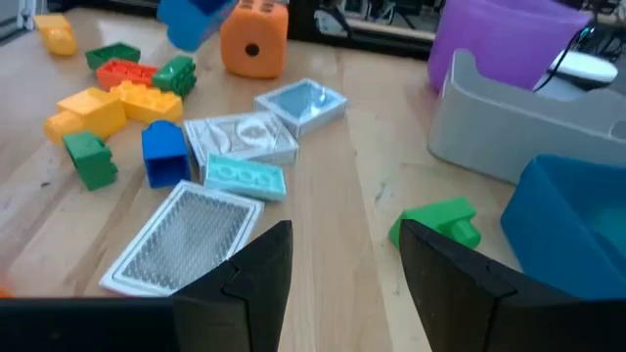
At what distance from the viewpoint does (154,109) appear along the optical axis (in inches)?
11.88

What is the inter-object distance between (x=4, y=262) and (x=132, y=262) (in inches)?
3.19

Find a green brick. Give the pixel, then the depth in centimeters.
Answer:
(437, 220), 23.8 centimeters

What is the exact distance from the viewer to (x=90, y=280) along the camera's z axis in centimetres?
19.2

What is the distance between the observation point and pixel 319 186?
0.943 feet

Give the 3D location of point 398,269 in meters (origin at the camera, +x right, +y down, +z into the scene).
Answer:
(0.062, 0.069, 0.236)

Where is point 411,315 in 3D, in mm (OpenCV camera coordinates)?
(64, 92, 210)

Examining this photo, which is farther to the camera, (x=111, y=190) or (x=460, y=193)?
(x=460, y=193)

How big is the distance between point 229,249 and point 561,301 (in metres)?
0.18

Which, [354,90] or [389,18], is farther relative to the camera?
[389,18]

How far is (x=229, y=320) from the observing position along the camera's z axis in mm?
50

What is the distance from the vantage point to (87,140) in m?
0.24

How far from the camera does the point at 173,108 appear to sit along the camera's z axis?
0.31 m

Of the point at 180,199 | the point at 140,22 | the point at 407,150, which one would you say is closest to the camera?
the point at 180,199

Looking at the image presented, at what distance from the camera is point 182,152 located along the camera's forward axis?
24.6 cm

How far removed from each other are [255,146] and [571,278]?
252mm

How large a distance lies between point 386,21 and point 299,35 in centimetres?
176.9

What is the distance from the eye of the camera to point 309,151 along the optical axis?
32.4cm
